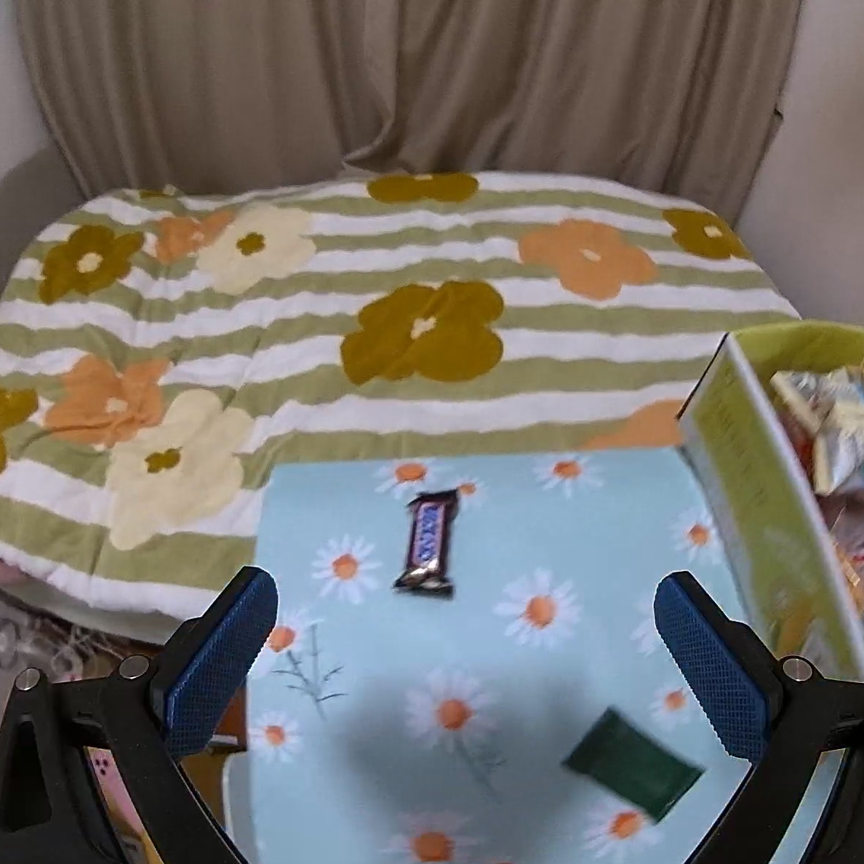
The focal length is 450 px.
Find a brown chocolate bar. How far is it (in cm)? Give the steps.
Location: (428, 542)
Endpoints: (423, 596), (429, 493)
Apparent size = √((429 − 423)² + (596 − 493)²) = 103 px
Real size ≈ 8.1 cm
Distance from the camera = focal length × real size / apparent size = 450 × 8.1 / 103 = 35.4 cm
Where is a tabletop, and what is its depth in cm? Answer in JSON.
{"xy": [614, 510], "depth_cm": 37.6}
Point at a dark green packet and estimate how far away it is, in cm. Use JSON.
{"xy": [632, 764], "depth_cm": 25.5}
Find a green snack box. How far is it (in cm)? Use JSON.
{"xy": [745, 466], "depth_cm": 30.8}
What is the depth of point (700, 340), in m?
0.779
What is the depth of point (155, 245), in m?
0.864
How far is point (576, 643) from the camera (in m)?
0.311
